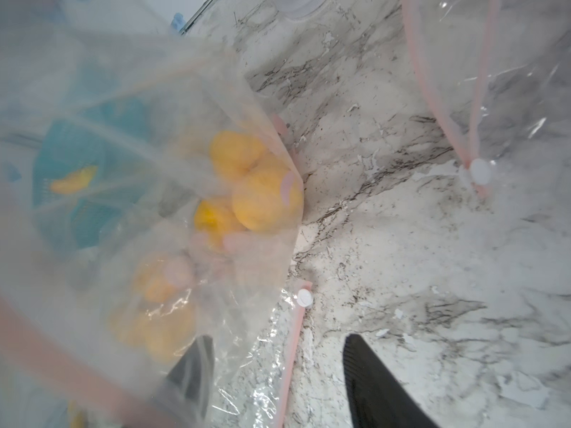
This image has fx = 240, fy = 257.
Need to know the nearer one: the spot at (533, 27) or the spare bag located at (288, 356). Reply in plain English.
The nearer one is the spot at (533, 27).
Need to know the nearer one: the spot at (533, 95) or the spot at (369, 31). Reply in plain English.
The nearer one is the spot at (533, 95).
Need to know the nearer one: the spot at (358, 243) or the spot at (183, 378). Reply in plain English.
The nearer one is the spot at (183, 378).
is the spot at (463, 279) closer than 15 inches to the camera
yes
